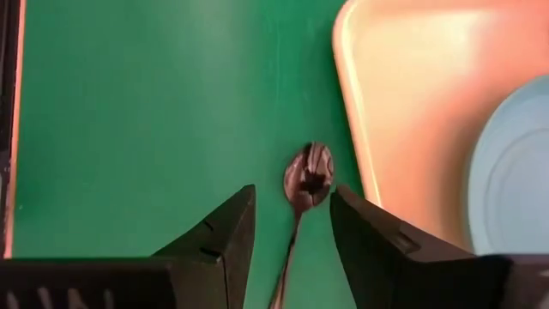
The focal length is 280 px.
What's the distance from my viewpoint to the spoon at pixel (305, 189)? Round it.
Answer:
9 in, roughly.
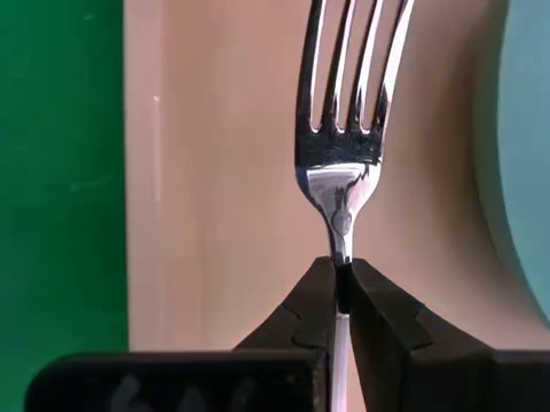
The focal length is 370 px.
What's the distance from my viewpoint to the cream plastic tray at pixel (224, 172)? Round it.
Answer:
6 in, roughly.
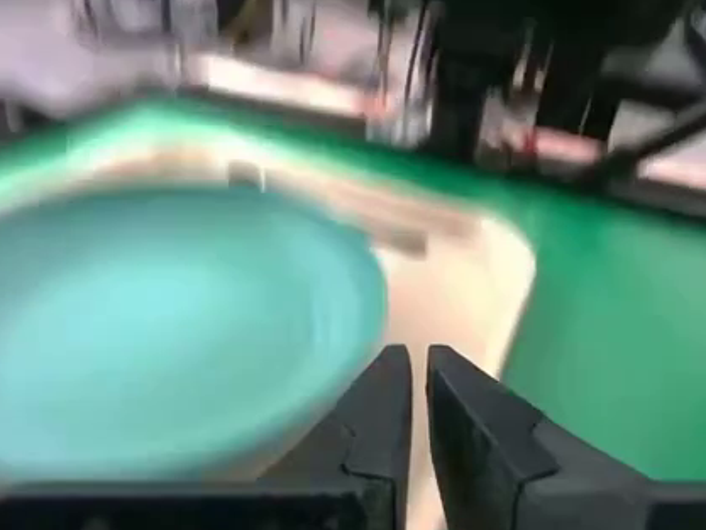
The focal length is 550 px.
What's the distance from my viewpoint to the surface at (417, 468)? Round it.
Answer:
10 in, roughly.
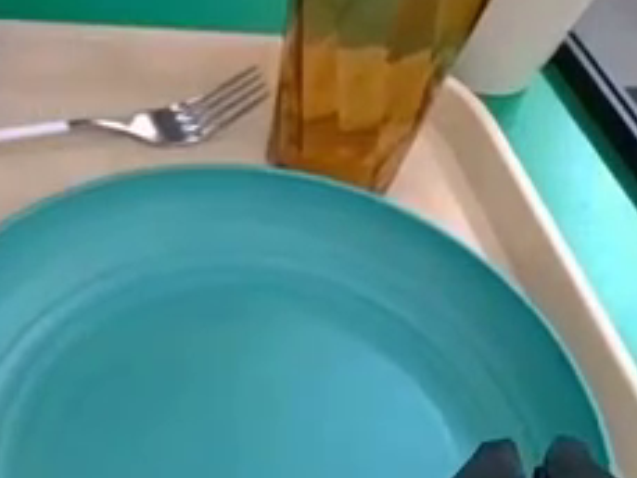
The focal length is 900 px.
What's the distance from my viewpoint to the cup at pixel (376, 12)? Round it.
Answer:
14 in, roughly.
